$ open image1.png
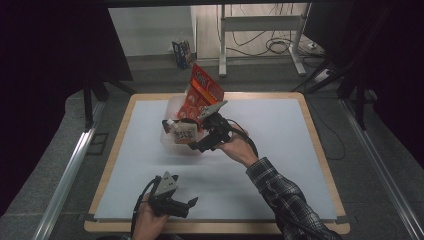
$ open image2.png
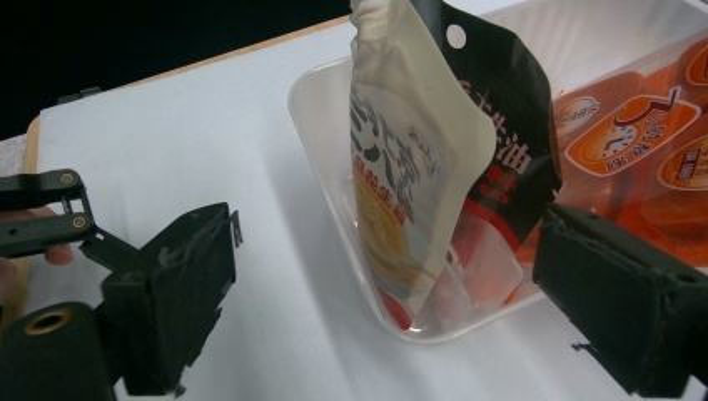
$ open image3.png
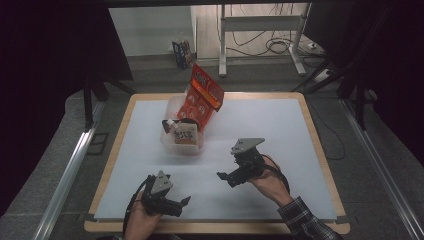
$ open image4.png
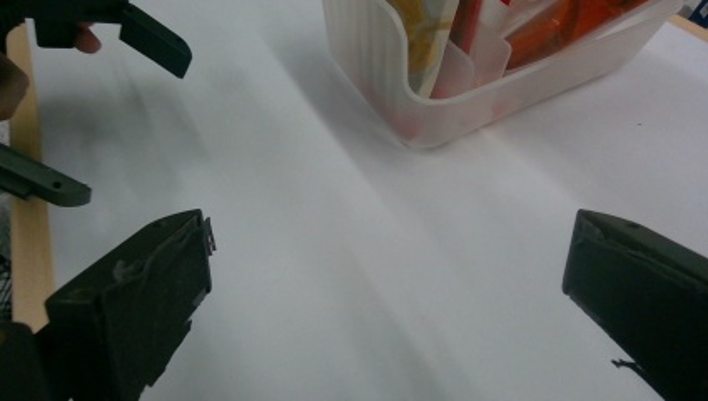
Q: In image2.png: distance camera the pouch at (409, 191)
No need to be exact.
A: 0.12m or so.
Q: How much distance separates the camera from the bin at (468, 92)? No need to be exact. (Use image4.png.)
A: About 0.20m.
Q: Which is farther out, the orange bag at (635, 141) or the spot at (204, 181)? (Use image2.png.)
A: The spot at (204, 181), I'd say.
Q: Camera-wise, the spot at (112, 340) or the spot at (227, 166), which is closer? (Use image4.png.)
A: The spot at (112, 340) sits closer.
